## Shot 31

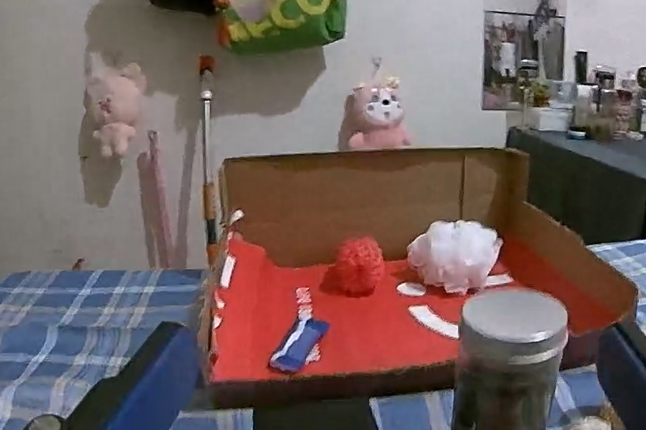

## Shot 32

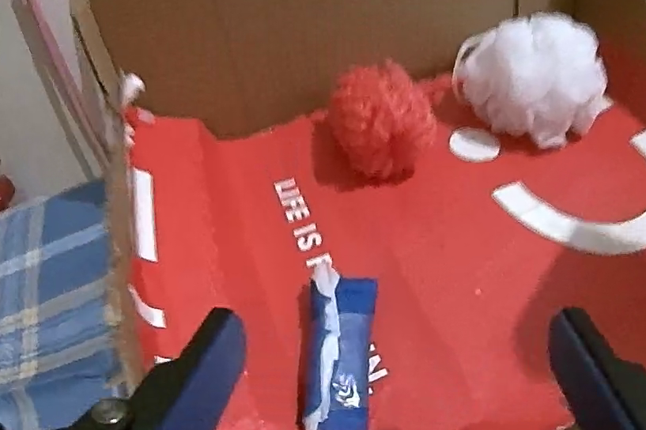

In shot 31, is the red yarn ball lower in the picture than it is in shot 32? yes
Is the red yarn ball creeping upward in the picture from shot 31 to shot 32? yes
